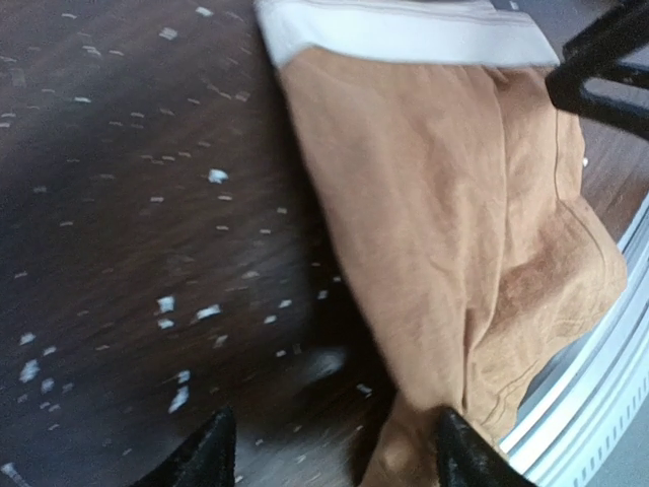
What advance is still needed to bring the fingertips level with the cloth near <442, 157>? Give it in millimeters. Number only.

65

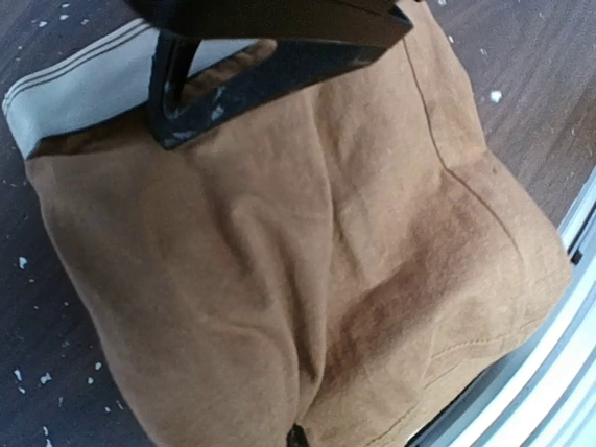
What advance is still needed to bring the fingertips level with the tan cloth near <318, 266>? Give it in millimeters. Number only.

41

